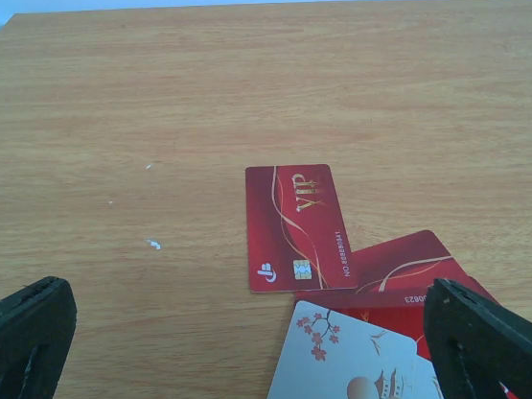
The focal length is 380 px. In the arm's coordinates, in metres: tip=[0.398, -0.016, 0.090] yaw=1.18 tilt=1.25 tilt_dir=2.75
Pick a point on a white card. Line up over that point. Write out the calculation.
White card: at (336, 358)
Spot straight below the gripper: (252, 393)
Offset right in the picture ≈ 0.036 m
Offset up in the picture ≈ 0.014 m
Picture right, in the arm's axes = (cos(yaw), sin(yaw)) = (cos(1.18), sin(1.18)) = (0.381, 0.925)
Picture up, in the arm's axes = (-sin(yaw), cos(yaw)) = (-0.925, 0.381)
Move = offset right * picture right + offset up * picture up = 0.036 * (0.381, 0.925) + 0.014 * (-0.925, 0.381) = (0.001, 0.039) m
New position = tip + move = (0.398, -0.016) + (0.001, 0.039) = (0.399, 0.023) m
Distance to move = sqrt(0.001^2 + 0.039^2) = 0.039 m
Lined up before the move (within 0.02 m)? 0.039 >= 0.02, so no
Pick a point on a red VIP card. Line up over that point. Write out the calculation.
Red VIP card: at (298, 239)
Spot straight below the gripper: (252, 393)
Offset right in the picture ≈ 0.026 m
Offset up in the picture ≈ 0.074 m
Picture right, in the arm's axes = (cos(yaw), sin(yaw)) = (cos(1.18), sin(1.18)) = (0.381, 0.925)
Picture up, in the arm's axes = (-sin(yaw), cos(yaw)) = (-0.925, 0.381)
Move = offset right * picture right + offset up * picture up = 0.026 * (0.381, 0.925) + 0.074 * (-0.925, 0.381) = (-0.059, 0.052) m
New position = tip + move = (0.398, -0.016) + (-0.059, 0.052) = (0.339, 0.036) m
Distance to move = sqrt((-0.059)^2 + 0.052^2) = 0.079 m
Lined up before the move (within 0.02 m)? 0.079 >= 0.02, so no
